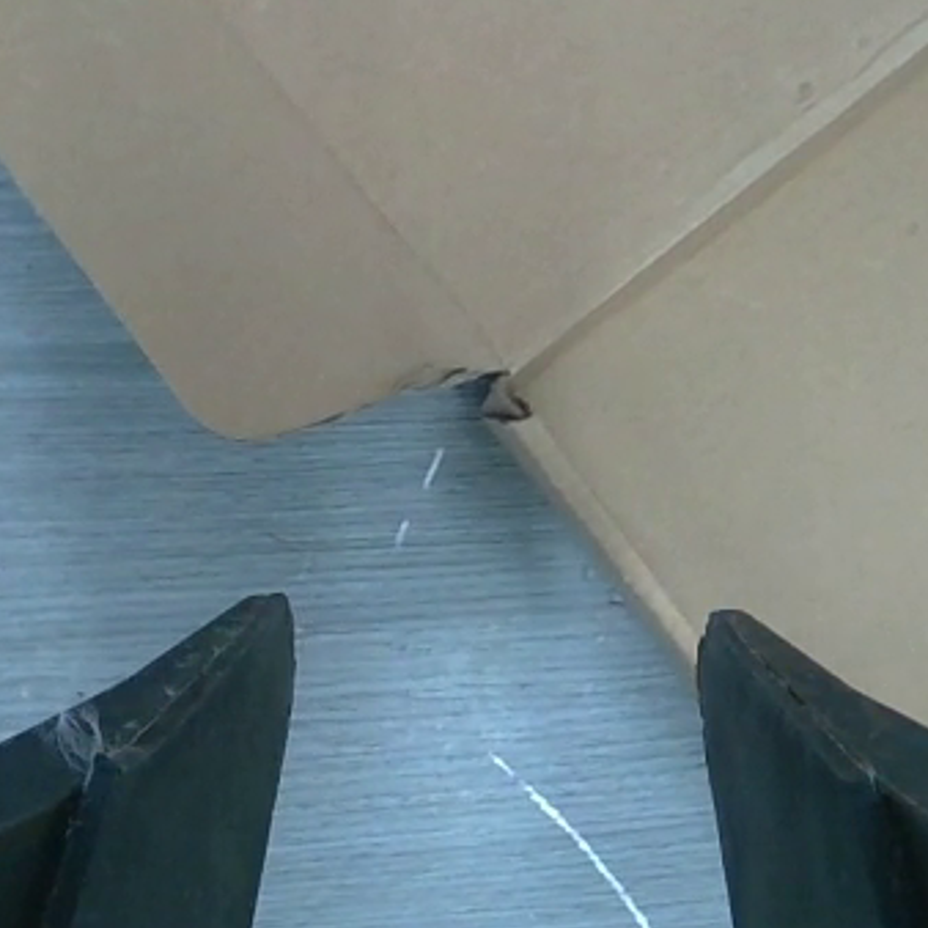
Check the distance from my fingertips to the box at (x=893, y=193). Use centimetres.
=> 18.8
